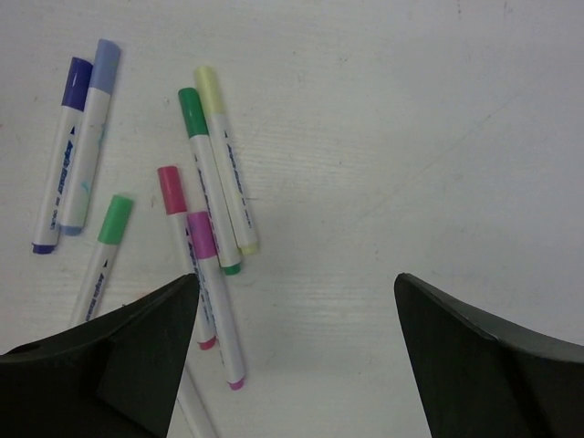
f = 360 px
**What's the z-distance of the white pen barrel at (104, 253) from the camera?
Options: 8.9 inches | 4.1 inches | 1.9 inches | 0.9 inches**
8.9 inches

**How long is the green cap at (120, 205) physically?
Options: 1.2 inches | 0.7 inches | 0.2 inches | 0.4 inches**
1.2 inches

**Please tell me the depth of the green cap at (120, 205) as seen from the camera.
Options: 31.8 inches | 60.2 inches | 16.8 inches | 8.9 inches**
8.9 inches

